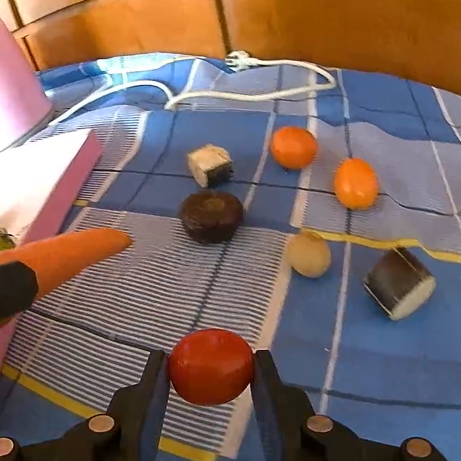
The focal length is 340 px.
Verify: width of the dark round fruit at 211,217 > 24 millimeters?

yep

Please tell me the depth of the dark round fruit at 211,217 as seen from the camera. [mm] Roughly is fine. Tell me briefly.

Looks like 220 millimeters.

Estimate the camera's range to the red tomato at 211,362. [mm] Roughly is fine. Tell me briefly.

It's roughly 110 millimeters from the lens.

